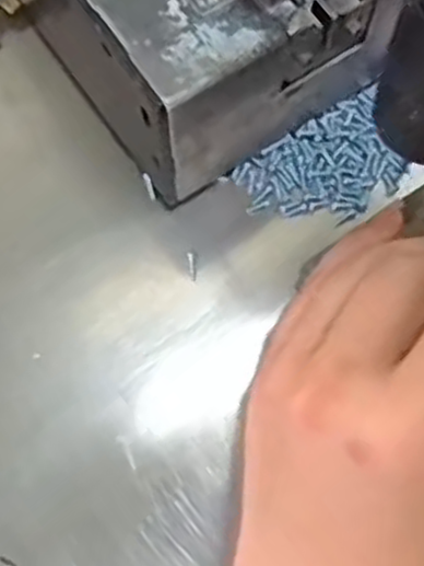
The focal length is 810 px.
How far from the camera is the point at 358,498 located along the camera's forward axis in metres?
0.205

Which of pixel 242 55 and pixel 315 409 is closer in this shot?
pixel 315 409

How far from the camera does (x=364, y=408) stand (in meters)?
0.204

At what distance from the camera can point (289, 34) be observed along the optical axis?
9.56 inches

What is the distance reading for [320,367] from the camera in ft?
0.709

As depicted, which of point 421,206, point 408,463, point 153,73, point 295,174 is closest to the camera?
point 408,463

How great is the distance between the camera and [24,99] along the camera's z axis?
12.96 inches

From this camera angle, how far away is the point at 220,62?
23.7cm

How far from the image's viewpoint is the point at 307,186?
1.014 ft

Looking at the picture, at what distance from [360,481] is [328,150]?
14.7 cm

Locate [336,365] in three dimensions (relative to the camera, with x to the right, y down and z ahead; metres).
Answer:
(0.032, 0.021, 0.213)

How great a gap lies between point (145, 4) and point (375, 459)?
0.485 feet

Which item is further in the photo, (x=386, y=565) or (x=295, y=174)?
(x=295, y=174)

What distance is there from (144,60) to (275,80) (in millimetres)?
50

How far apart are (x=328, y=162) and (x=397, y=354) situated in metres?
0.120

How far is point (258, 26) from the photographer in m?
0.243

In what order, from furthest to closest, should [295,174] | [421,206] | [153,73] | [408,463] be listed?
[295,174], [421,206], [153,73], [408,463]

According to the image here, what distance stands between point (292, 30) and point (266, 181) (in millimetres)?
77

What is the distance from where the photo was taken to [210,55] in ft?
0.780

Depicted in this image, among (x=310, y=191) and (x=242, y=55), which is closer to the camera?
(x=242, y=55)

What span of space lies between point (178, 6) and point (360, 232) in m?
0.093

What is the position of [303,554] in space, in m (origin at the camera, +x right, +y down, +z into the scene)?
(0.024, 0.071, 0.220)

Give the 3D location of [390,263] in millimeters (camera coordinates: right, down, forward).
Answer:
(52, -6, 236)
